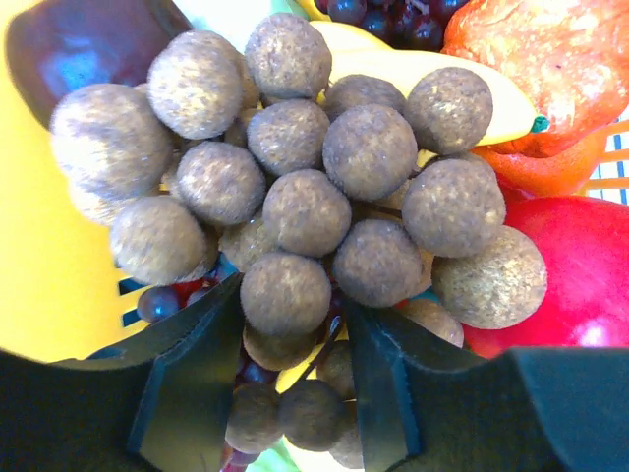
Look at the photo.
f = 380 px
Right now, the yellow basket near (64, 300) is 4 in from the gripper tips.
